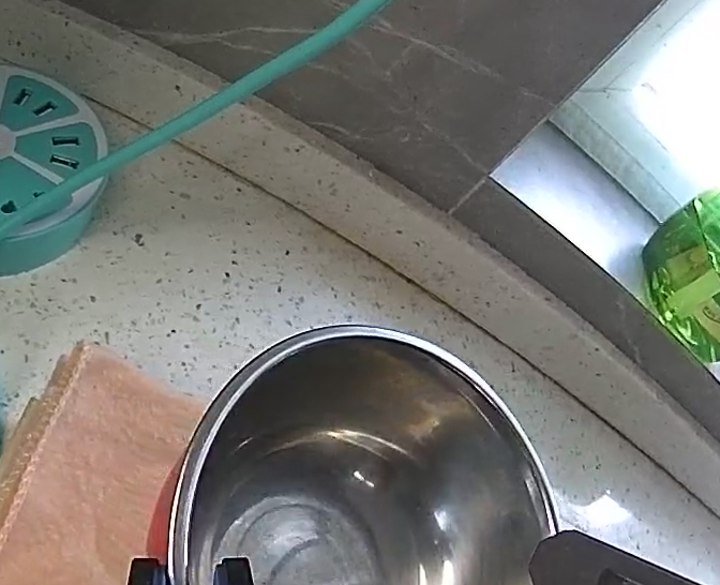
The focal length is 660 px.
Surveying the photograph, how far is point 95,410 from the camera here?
8.72 inches

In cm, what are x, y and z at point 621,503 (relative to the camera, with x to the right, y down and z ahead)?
(19.5, 13.9, 43.2)

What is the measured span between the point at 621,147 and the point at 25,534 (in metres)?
0.441

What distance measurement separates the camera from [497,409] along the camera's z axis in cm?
17.4

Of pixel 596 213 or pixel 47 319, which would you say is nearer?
pixel 47 319

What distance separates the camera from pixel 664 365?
1.393 ft

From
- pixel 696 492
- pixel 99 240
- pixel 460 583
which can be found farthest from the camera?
pixel 696 492

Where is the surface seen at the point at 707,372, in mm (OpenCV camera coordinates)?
(251, 44, 421)

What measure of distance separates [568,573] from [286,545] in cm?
7.4

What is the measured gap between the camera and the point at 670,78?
1.368ft

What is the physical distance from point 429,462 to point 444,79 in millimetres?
211

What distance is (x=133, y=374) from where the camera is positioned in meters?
0.237

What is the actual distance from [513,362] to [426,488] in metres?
0.263

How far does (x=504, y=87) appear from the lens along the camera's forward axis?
1.040 ft

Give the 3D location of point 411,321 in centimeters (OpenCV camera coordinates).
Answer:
(3.1, 1.7, 39.4)

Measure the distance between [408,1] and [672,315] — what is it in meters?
0.252

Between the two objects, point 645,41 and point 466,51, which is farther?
point 645,41

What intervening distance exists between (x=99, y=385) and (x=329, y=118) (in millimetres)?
199

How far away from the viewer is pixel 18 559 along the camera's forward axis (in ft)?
0.588

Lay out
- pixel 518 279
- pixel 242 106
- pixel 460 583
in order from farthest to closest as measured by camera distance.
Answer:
pixel 518 279 > pixel 242 106 > pixel 460 583

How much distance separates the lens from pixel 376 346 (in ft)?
0.545

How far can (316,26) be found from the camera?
0.314 metres

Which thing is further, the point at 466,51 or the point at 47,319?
the point at 466,51
